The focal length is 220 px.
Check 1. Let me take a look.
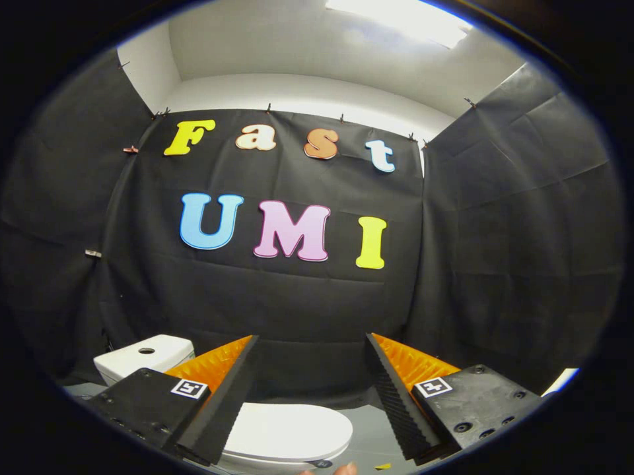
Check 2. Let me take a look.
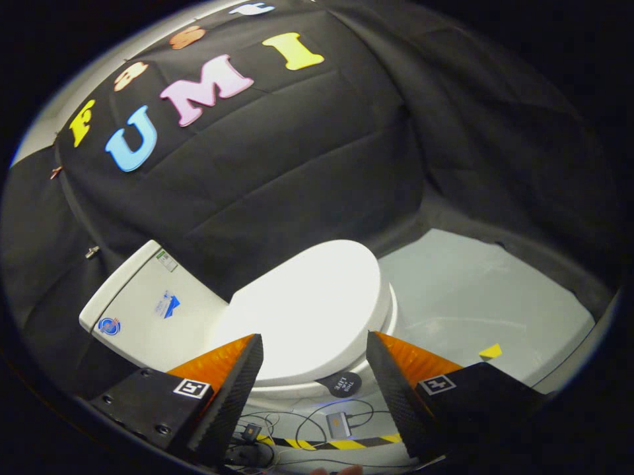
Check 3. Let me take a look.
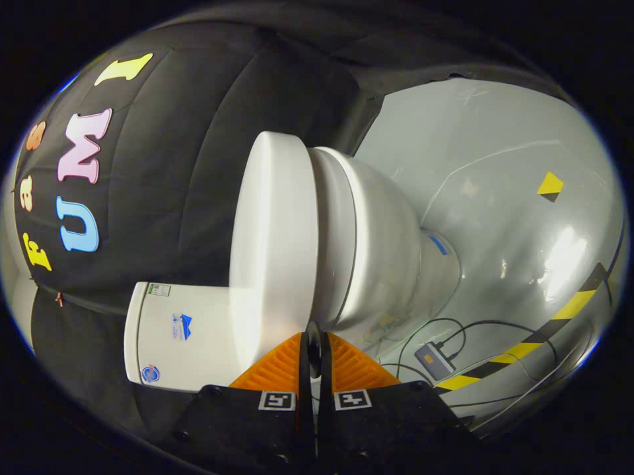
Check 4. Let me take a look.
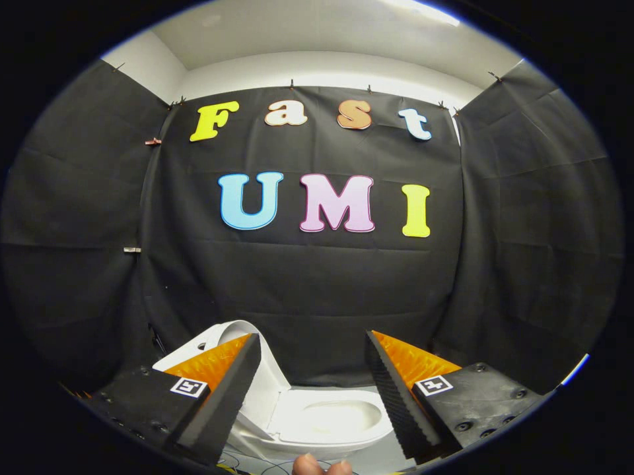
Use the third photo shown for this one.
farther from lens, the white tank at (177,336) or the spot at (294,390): the white tank at (177,336)
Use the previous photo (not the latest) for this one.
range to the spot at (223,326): 42.5 cm
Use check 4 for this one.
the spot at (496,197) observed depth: 77.6 cm
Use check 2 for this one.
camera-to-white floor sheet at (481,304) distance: 51.8 cm
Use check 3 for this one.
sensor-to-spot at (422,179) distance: 51.4 cm
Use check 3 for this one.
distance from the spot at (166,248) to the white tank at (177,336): 59.8 cm
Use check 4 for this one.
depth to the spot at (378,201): 100.7 cm
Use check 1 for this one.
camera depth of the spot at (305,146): 117.0 cm
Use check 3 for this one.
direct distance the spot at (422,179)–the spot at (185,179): 77.7 cm
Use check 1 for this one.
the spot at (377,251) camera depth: 107.9 cm
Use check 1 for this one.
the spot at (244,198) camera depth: 100.9 cm
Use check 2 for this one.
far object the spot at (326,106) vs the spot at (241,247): the spot at (241,247)
